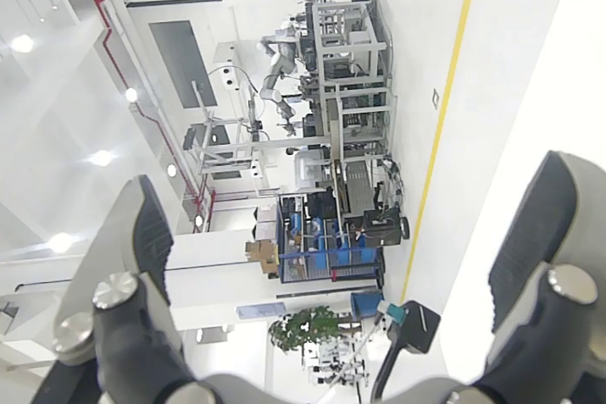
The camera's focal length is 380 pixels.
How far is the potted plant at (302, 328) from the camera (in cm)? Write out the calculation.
Physical size ≈ 115.6 cm
Opposite edges: (270, 339), (338, 316)
Apparent size = sqrt((338 - 270)^2 + (339 - 316)^2) = 72 px
Distance from the camera = focal length * physical size / apparent size = 380 * 115.6 / 72 = 610.1 cm
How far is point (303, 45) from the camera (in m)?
4.073
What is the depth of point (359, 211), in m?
4.648
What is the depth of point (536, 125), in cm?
40.1
